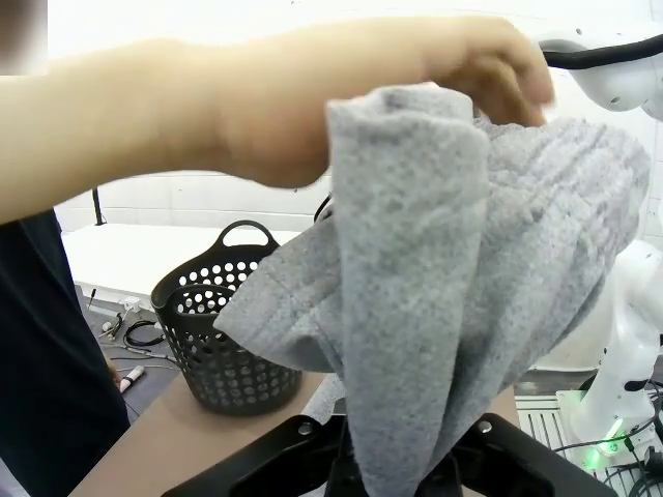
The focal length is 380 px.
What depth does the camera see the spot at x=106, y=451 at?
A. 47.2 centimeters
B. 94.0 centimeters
A
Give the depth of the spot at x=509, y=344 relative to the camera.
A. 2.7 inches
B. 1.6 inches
A
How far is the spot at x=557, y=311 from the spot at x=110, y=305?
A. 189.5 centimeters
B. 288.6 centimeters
B
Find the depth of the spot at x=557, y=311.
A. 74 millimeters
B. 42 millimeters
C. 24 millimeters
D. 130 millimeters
A
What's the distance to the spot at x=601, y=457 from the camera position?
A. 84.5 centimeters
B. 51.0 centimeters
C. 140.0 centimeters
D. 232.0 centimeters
B
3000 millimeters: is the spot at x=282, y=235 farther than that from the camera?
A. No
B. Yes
A
